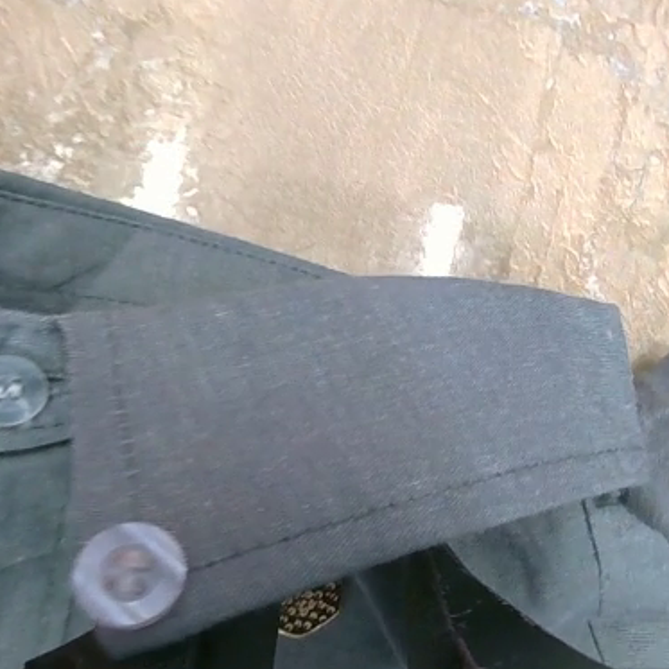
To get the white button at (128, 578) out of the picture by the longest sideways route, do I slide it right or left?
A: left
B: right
B
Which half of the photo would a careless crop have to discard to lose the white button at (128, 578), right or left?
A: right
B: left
B
